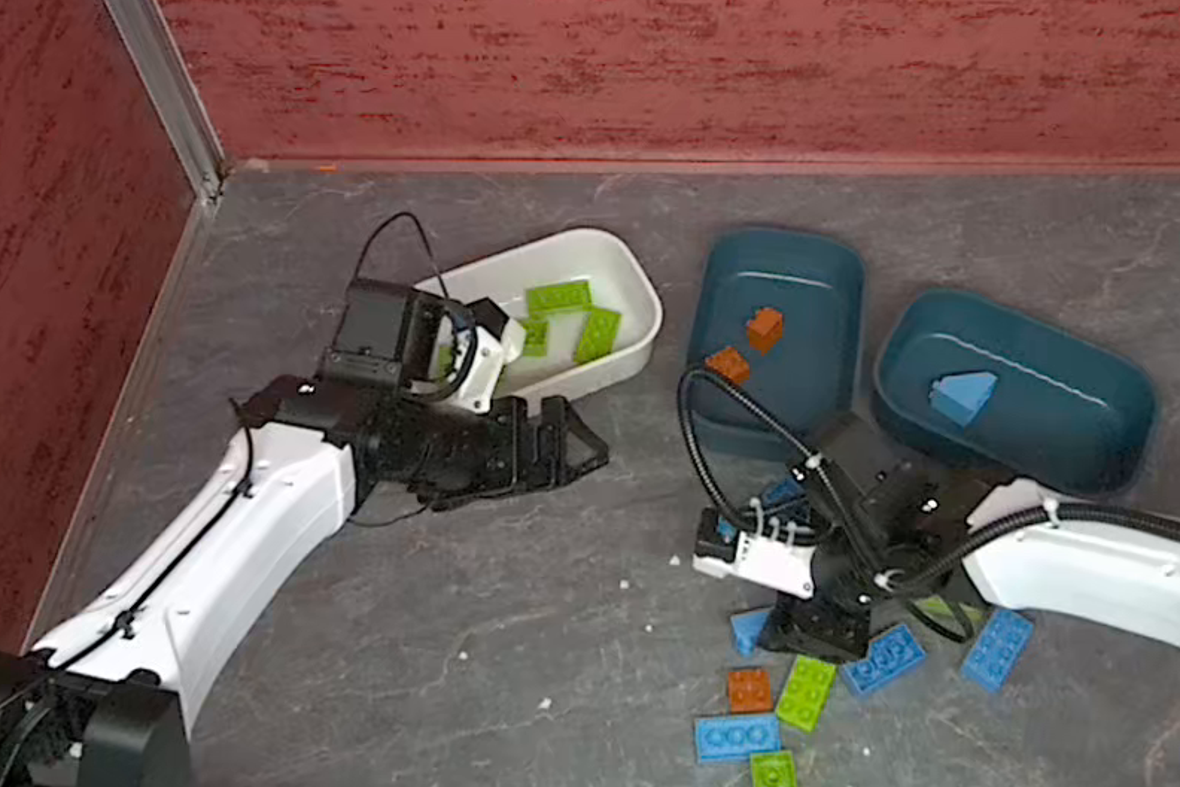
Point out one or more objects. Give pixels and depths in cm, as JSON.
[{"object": "green lego near containers", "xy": [553, 298], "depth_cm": 112.4}, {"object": "orange lego", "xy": [750, 692], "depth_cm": 85.0}]
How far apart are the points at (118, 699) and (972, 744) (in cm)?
64.6
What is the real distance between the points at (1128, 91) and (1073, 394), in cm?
37.4
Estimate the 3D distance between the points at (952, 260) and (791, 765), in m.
0.572
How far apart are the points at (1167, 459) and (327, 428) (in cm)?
78.8
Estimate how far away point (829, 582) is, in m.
0.777
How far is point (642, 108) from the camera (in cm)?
122.5
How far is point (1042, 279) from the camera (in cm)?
115.0
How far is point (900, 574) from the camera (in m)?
0.667
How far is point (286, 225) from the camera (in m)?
1.191
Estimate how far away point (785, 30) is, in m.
1.133
